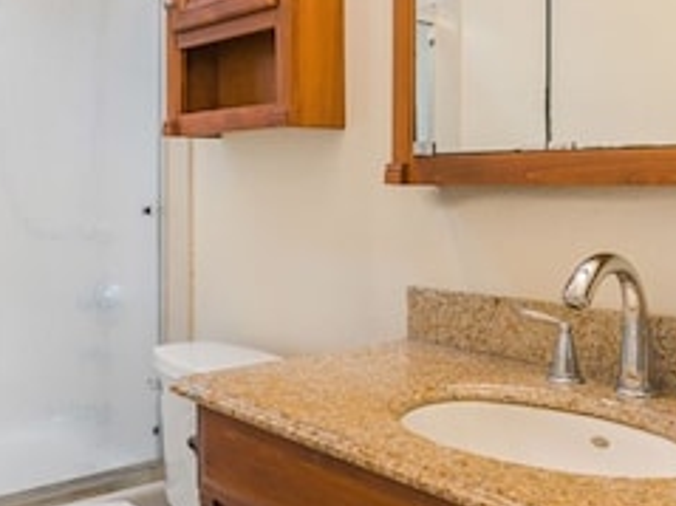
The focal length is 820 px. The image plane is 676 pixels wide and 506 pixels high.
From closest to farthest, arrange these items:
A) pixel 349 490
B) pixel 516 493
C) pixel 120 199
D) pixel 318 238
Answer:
pixel 516 493, pixel 349 490, pixel 318 238, pixel 120 199

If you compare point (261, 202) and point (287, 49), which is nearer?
point (287, 49)

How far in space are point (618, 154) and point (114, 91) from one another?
5.08 ft

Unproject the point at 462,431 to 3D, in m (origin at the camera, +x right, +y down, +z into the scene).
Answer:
(0.17, 0.25, 1.23)

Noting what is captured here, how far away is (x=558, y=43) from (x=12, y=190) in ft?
5.09

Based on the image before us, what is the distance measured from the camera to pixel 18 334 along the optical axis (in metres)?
2.27

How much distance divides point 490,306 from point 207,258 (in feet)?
3.01

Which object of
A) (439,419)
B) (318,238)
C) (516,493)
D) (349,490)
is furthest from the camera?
(318,238)

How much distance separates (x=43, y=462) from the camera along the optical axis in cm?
226

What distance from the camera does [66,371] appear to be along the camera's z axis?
7.69 ft

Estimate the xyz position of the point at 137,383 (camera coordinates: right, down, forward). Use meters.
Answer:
(-0.61, 0.39, 2.41)

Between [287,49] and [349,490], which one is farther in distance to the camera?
[287,49]

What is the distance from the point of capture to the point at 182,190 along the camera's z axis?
7.51 feet

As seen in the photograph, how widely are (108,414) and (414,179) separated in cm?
132

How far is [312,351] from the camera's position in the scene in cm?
184

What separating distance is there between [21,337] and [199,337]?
0.54 meters

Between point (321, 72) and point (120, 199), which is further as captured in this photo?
point (120, 199)

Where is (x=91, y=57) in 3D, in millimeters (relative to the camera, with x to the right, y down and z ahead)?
(-739, -584, 2332)

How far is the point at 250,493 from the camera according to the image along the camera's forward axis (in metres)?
1.16

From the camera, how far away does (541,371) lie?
1393 millimetres

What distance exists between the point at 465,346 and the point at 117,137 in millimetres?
1326

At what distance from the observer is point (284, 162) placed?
6.22 feet

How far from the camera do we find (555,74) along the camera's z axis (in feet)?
4.59
